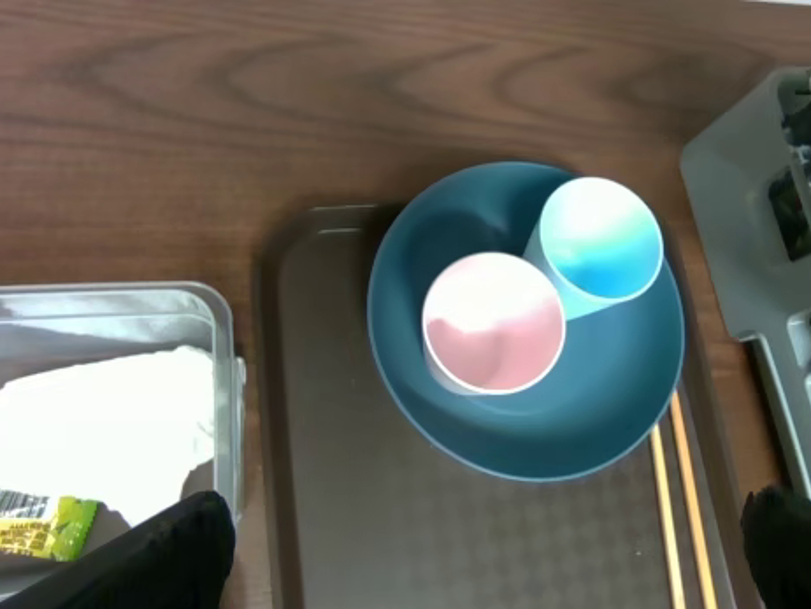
Suppose two copies of the dark-blue plate at (546, 432) slid sideways at the same speed in opposite directions. Which way, right or left, is the one that exits the photo last going? -> left
Which vertical edge of the picture, right or left, is furthest from the dark-blue plate at (546, 432)? -> left
